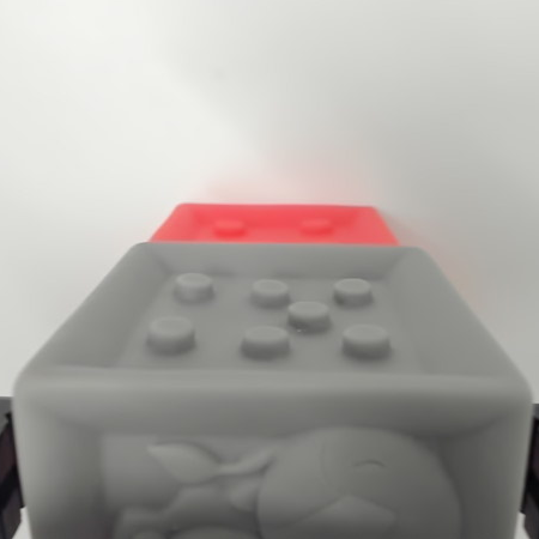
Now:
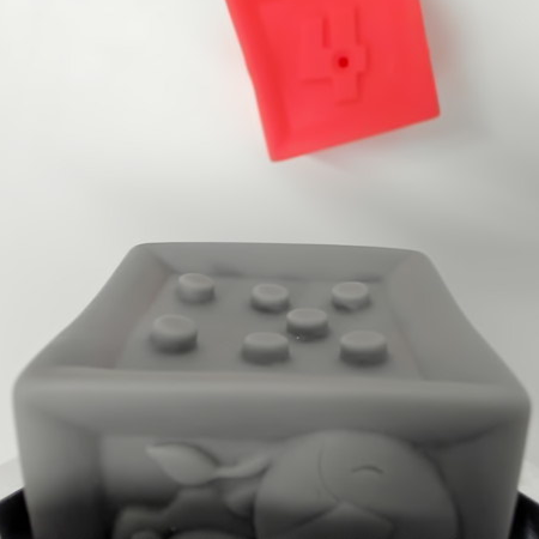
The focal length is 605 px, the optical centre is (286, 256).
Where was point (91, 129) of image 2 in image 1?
out of view
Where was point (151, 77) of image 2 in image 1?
[44, 264]
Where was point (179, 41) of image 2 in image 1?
[92, 232]
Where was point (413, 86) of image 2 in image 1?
hidden
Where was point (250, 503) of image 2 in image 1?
moved
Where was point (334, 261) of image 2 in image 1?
moved
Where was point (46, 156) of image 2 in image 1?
out of view
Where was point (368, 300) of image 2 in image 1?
moved
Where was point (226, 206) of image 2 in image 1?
hidden
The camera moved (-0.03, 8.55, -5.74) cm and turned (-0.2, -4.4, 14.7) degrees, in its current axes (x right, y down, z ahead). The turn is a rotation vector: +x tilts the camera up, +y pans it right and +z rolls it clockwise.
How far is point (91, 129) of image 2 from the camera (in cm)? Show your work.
In image 1: out of view, so can't triangulate
Depth ≈ 23.8 cm
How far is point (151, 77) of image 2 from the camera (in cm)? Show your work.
In image 1: (44, 264)
Lens distortion: small
Corrected for the turn = (44, 264) rotated by (0.2, 4.4, -14.7) degrees = (105, 315)
Parallax in y = 315 - 77 = 238 px
Pixels from centre = 315 - 256 = 59 px
Depth = (focal length · move down - pixels from centre · move ahead) / parallax = (605 · 8.55 - 59 · (-5.74)) / 238 = (5172.75 - (-338.66)) / 238 = 5511.41 / 238 = 23.2 cm
